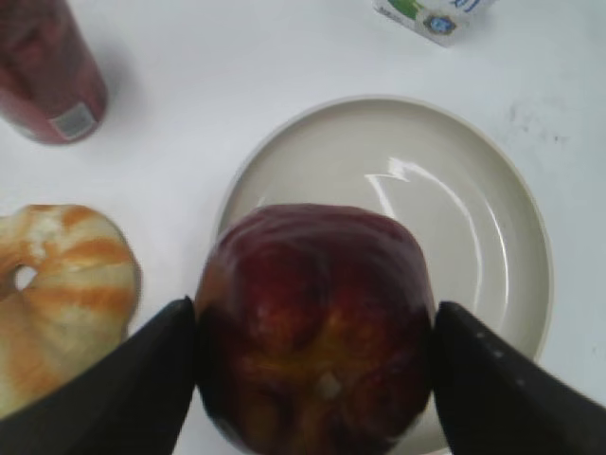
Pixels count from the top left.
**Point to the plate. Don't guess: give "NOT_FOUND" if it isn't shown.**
<454, 218>

